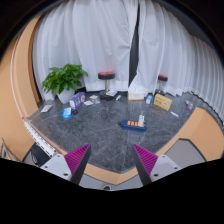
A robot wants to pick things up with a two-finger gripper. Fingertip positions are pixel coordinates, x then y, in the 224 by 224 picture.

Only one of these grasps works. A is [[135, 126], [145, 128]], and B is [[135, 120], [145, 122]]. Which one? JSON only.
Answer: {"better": "B", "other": "misses"}

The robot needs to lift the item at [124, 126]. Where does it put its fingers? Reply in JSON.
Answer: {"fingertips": [[135, 120], [146, 122]]}

